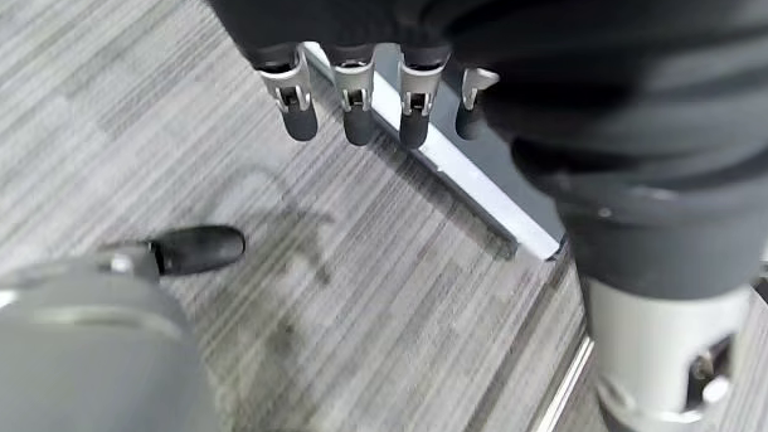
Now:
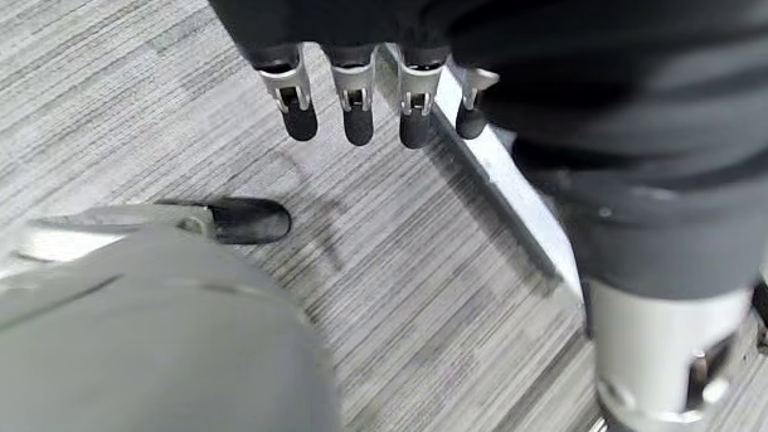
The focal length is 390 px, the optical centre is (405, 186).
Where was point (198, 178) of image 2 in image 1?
[137, 216]
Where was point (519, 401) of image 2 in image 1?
[503, 361]
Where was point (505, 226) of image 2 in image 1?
[458, 202]
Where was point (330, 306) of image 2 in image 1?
[303, 314]
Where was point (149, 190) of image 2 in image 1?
[86, 240]
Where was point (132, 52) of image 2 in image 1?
[39, 102]
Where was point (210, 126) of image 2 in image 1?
[139, 162]
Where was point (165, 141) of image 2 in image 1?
[94, 187]
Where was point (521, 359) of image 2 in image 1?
[498, 322]
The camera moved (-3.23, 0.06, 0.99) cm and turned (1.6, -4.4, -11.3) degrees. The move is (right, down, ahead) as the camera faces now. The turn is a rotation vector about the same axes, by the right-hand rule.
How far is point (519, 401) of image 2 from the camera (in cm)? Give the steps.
Match in image 1: (503, 361)
Lens distortion: small
Without the rotation = (503, 361) rotated by (-1.6, 4.4, 11.3) degrees = (498, 397)
Parallax in x = 498 - 519 = -21 px
Pixels from centre = 498 - 405 = 93 px
Depth = (focal length * move right - pixels from centre * move ahead) / parallax = (390 * (-3.23) - 93 * 0.99) / (-21) = (-1259.7 - 92.07) / (-21) = -1351.77 / (-21) = 64.4 cm
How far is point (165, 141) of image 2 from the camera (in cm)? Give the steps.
Match in image 1: (94, 187)
Lens distortion: small
Without the rotation = (94, 187) rotated by (-1.6, 4.4, 11.3) degrees = (145, 143)
Parallax in x = 145 - 165 = -20 px
Pixels from centre = 145 - 405 = -260 px
Depth = (focal length * move right - pixels from centre * move ahead) / parallax = (390 * (-3.23) - (-260) * 0.99) / (-20) = (-1259.7 - (-257.4)) / (-20) = -1002.3 / (-20) = 50.1 cm
